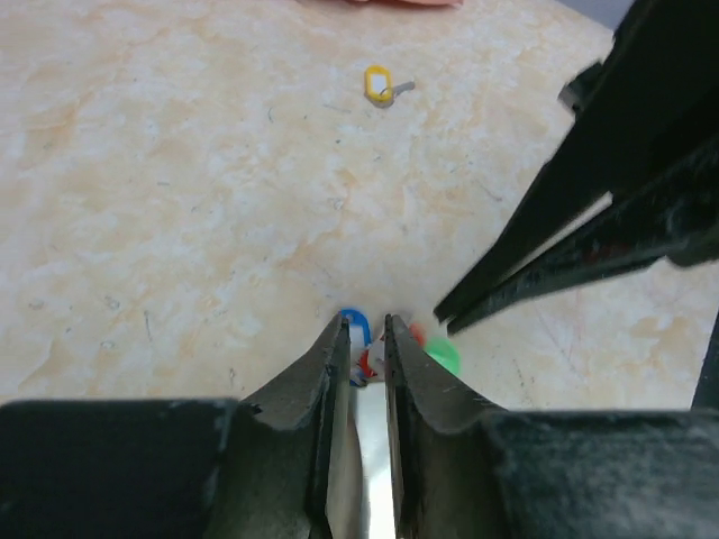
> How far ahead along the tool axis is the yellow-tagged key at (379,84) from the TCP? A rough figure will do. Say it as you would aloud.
twenty-nine centimetres
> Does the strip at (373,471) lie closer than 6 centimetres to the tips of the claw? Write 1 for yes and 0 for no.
0
